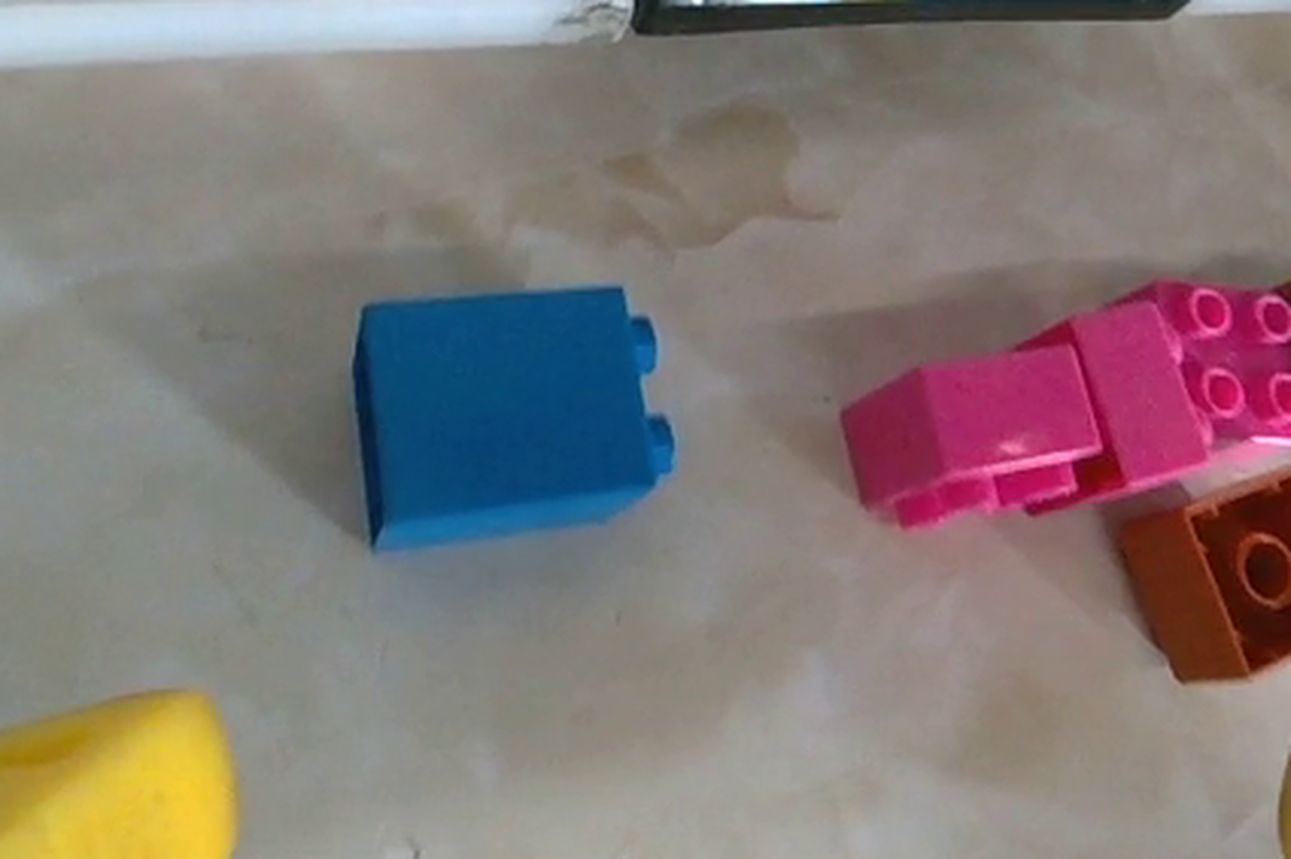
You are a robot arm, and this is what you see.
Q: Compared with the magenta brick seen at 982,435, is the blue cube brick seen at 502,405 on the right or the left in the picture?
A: left
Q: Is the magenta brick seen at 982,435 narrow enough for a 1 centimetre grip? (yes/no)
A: no
